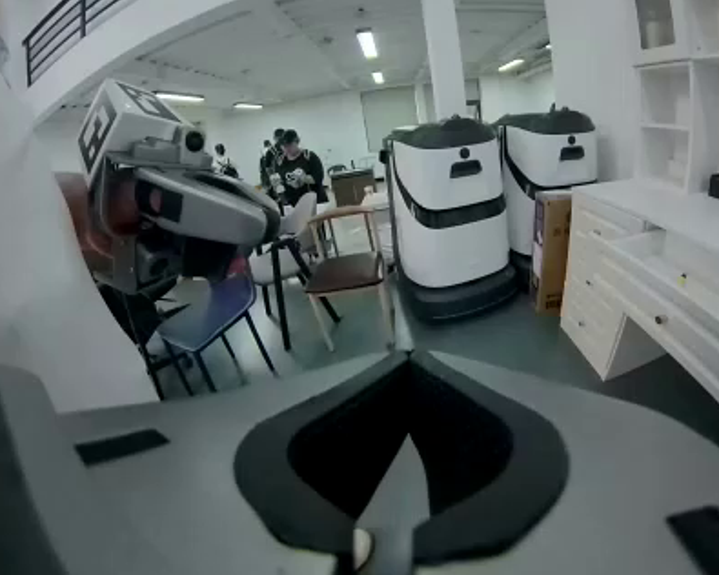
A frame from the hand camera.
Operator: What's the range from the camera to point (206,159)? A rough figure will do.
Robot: 21 cm
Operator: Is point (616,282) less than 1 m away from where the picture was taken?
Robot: Yes
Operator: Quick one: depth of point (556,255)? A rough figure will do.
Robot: 112 cm
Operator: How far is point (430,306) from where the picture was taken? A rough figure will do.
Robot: 144 cm
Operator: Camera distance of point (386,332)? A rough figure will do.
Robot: 158 cm
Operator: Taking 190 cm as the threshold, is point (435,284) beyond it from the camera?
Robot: No
